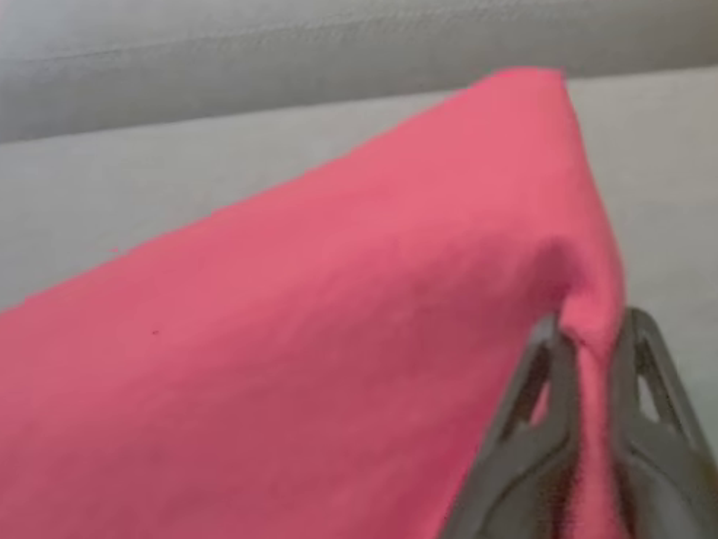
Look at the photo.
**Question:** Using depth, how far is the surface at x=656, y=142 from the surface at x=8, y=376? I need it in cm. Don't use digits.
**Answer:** Twenty-one centimetres.

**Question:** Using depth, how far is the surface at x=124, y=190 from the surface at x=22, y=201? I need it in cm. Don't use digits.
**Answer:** Four centimetres.

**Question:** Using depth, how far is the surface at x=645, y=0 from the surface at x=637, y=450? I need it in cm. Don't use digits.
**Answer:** Forty-five centimetres.

